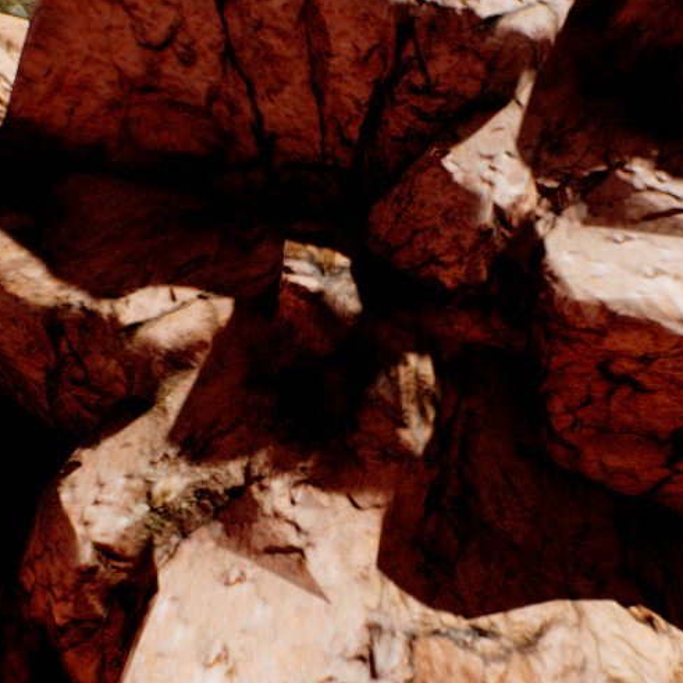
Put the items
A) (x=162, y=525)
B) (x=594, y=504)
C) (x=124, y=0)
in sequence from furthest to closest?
(x=124, y=0), (x=594, y=504), (x=162, y=525)

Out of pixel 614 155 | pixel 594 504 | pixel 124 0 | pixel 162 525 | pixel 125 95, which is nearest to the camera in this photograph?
pixel 162 525

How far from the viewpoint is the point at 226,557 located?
1294 cm

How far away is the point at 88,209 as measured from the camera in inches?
664

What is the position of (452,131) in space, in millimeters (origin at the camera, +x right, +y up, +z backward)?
(3791, 7170, -16130)

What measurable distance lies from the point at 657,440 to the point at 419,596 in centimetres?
864

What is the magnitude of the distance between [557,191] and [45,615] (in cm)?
2259

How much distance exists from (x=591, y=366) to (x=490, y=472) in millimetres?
4318

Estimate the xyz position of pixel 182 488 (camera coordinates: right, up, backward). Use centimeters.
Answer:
(-503, -469, -1355)

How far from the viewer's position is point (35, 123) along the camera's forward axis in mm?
18641

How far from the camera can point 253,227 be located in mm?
17857

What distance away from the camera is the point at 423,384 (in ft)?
46.9

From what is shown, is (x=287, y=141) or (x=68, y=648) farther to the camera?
(x=287, y=141)

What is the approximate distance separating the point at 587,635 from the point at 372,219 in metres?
14.4

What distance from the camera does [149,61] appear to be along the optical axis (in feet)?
60.1

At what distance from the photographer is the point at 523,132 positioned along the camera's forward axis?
1582 cm

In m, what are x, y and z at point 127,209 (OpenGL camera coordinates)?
(-8.31, 5.03, -17.26)

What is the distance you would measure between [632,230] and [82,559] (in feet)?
64.7

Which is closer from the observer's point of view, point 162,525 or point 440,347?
point 162,525

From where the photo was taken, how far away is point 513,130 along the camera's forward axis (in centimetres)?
1565

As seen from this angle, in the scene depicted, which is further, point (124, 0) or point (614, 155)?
point (124, 0)

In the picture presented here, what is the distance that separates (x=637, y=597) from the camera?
12.3 m

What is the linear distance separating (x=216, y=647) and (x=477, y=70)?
19.5 metres
